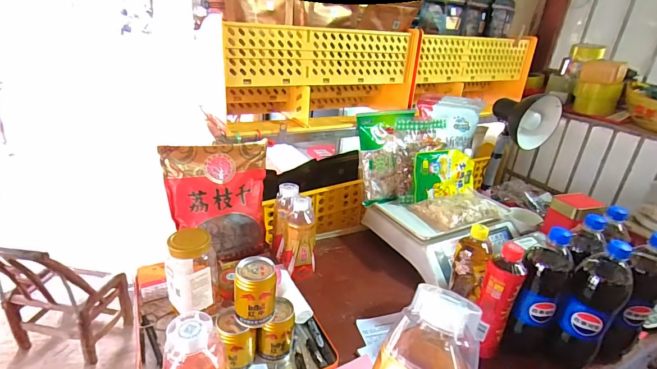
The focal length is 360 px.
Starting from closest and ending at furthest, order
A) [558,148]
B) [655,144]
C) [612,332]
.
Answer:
[612,332] < [655,144] < [558,148]

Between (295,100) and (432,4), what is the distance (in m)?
0.39

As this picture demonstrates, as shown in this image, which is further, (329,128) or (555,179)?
(555,179)

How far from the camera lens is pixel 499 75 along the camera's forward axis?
3.193 feet

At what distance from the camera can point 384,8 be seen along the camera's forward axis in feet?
2.44

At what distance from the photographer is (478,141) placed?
1.14 metres

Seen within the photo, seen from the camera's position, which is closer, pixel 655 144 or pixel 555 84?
pixel 655 144

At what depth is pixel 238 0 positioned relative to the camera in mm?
665

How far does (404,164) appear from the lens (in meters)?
0.86

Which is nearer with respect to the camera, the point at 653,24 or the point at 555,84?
the point at 653,24

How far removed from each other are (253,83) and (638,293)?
752mm

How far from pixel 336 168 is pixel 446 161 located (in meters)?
0.33

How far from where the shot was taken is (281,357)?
590 millimetres

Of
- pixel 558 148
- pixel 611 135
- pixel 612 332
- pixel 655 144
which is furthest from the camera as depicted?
pixel 558 148

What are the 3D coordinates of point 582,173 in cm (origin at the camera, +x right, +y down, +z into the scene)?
(67.2, -2.9, 94.8)

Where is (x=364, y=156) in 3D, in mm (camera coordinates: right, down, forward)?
(85, -68, 858)

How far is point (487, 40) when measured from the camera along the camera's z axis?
91.5 cm

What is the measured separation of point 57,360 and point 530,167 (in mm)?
1830

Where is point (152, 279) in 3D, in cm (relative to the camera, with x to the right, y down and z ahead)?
(-34.0, 18.4, 69.2)

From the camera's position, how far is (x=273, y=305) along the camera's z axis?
54.4 cm

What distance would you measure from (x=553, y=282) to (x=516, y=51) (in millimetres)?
667

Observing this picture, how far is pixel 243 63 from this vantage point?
27.21 inches

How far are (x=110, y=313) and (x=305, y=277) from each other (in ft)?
3.61
